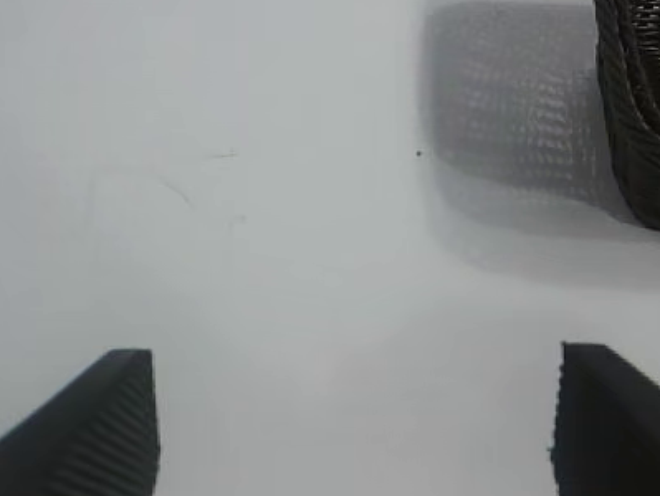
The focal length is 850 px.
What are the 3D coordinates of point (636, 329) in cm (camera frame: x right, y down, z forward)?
(14.2, 3.8, 39.5)

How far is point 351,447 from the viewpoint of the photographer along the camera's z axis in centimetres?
36.2

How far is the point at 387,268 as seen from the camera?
0.416 m

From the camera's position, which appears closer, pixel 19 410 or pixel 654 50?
pixel 19 410

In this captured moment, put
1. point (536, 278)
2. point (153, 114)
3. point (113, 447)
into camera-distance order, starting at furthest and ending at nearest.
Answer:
point (153, 114) → point (536, 278) → point (113, 447)

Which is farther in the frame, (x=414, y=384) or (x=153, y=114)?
(x=153, y=114)

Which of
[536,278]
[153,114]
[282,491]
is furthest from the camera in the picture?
[153,114]

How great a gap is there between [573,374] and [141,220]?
0.342 metres

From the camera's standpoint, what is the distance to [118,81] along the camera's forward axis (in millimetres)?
491

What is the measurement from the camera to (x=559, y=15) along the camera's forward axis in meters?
0.526

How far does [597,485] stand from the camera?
4.27 inches

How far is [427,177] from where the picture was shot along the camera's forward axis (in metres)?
0.450

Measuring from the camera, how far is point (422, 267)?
0.416 m

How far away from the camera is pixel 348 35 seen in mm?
515

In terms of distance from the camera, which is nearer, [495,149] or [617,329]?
[617,329]

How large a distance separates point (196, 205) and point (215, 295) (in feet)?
0.183

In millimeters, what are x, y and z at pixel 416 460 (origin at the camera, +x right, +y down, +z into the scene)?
(36, 88, 359)

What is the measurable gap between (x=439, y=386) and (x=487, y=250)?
0.260ft

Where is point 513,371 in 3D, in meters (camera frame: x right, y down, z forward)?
(0.082, 0.055, 0.383)

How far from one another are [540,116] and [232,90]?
176mm

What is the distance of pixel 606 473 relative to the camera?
0.347ft

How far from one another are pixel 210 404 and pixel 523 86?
257mm

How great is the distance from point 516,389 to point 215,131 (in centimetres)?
21.3
